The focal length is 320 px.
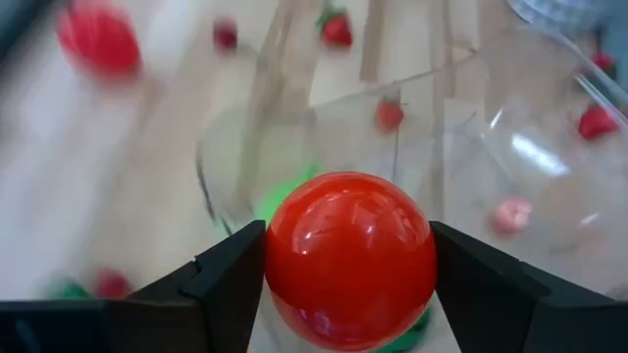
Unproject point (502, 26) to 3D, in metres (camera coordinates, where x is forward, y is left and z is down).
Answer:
(0.370, -0.219, -0.180)

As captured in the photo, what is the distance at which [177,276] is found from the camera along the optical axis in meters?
0.067

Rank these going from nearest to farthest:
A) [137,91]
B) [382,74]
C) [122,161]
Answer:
1. [122,161]
2. [137,91]
3. [382,74]

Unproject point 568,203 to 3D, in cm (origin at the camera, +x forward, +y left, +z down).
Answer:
(28.3, -22.7, 2.1)

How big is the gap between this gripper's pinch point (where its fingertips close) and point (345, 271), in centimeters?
2.6

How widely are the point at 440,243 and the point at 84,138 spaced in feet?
0.971

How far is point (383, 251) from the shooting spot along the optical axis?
0.084 metres

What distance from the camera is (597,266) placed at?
26.0 centimetres

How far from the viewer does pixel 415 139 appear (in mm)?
297

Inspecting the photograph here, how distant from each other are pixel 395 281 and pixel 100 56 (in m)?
0.301

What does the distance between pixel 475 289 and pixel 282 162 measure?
0.214 meters

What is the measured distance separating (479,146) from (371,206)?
0.837ft

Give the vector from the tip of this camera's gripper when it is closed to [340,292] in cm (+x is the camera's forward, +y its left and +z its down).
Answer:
(-2.5, 0.4, 1.1)

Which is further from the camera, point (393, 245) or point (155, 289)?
point (393, 245)

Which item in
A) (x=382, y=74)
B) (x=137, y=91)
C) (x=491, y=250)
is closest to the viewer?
(x=491, y=250)

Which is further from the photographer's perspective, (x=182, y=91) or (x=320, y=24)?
(x=320, y=24)

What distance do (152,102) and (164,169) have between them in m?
0.071

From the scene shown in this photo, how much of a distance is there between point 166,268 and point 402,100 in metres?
0.256

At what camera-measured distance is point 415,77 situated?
0.327 m

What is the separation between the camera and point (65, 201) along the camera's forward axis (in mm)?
244

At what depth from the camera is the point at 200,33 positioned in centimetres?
32.7

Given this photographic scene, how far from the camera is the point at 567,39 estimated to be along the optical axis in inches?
14.57

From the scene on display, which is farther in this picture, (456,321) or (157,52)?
(157,52)

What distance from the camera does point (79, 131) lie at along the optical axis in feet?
0.883

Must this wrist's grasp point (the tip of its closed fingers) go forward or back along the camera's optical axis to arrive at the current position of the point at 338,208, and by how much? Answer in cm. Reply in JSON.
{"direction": "back", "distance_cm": 2.0}

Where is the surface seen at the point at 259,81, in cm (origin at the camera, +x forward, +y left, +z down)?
(30.8, 5.5, -9.5)

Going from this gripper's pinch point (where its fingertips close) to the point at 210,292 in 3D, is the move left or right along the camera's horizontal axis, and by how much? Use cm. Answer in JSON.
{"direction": "left", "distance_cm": 3.1}
